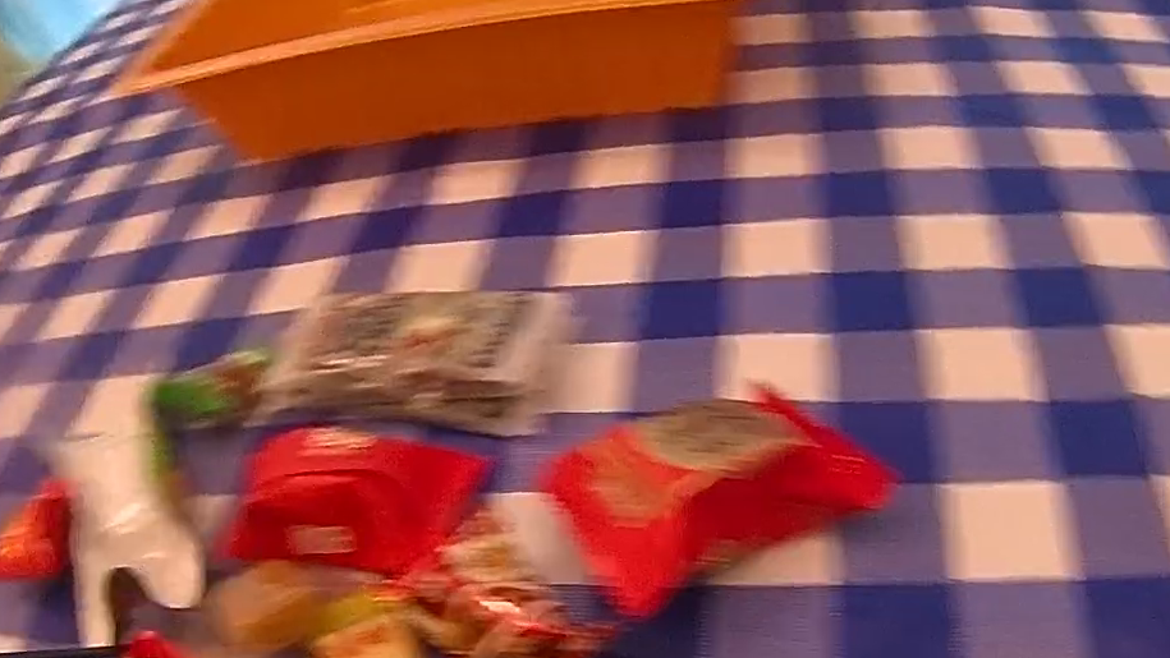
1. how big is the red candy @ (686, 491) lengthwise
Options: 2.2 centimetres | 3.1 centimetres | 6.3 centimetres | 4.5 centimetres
6.3 centimetres
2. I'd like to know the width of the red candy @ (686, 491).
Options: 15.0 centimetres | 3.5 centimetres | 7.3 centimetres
3.5 centimetres
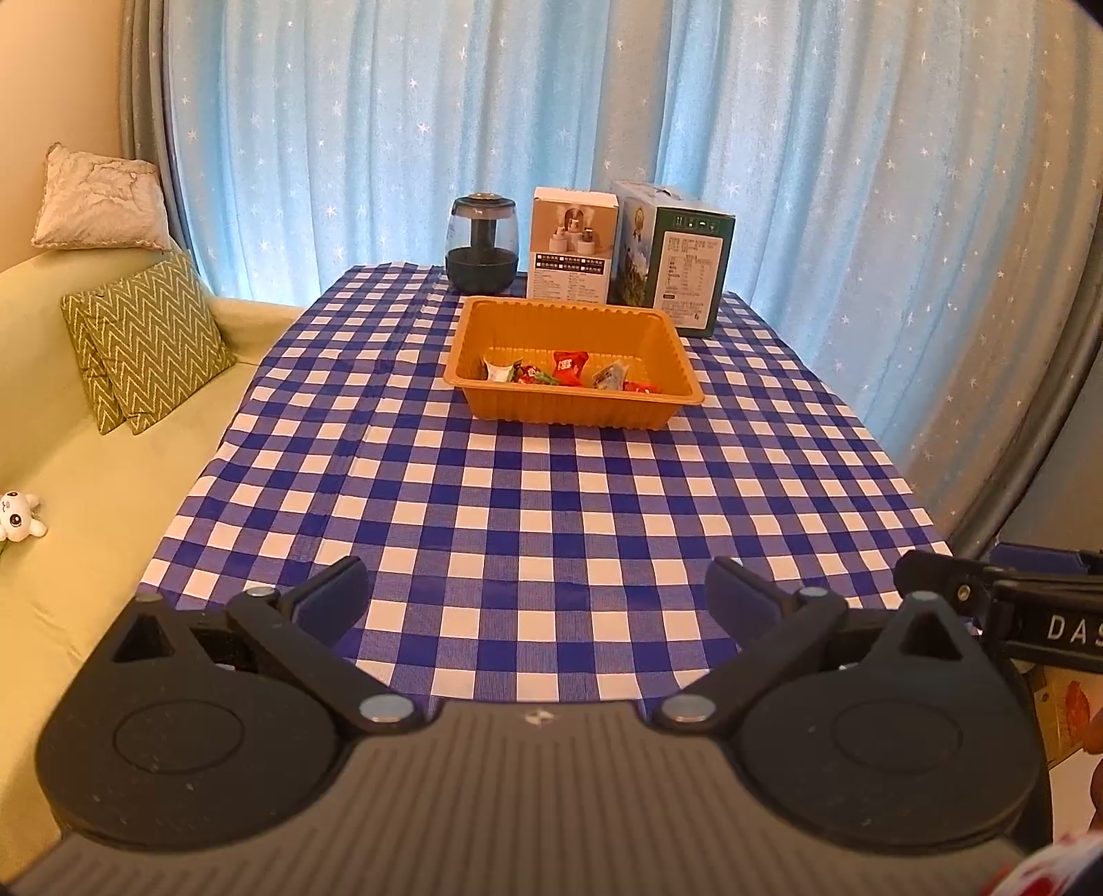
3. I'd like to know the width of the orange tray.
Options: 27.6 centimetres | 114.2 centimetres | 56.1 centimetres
27.6 centimetres
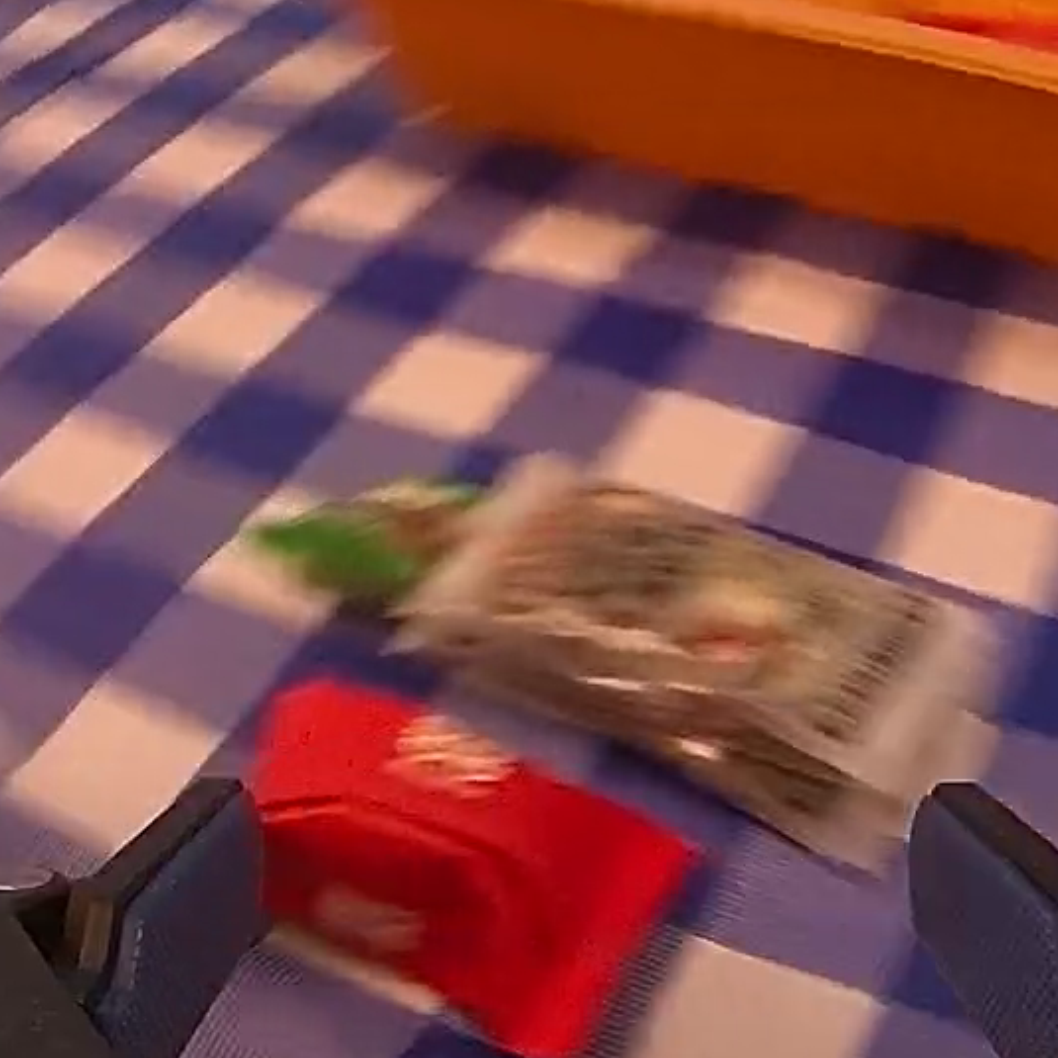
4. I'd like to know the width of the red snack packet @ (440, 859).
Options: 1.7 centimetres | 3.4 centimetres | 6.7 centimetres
3.4 centimetres
